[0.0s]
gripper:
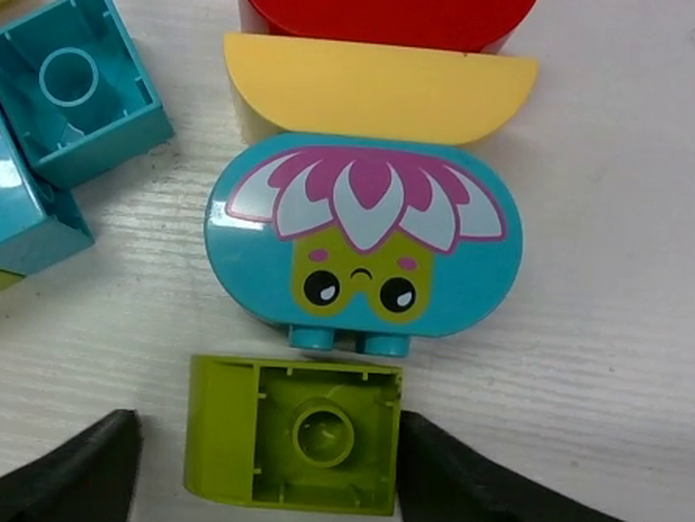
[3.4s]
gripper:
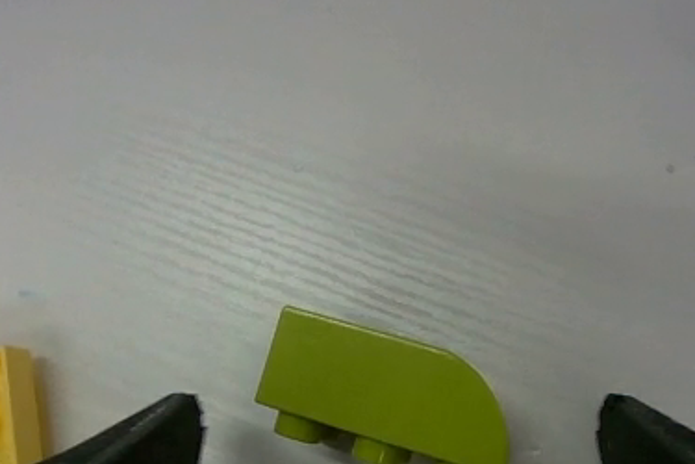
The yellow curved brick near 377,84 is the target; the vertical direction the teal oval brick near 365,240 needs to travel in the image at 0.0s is up.
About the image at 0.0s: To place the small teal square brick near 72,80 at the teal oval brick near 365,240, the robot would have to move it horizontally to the right in the image.
